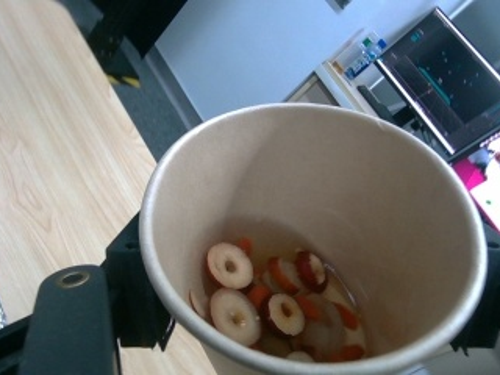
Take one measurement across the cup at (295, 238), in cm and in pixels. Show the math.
Real size ≈ 6.9 cm
Opposite edges: (141, 238), (483, 238)
Apparent size = 483 - 141 = 342 px
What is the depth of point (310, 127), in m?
0.105
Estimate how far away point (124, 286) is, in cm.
7.2
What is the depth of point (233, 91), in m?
1.657
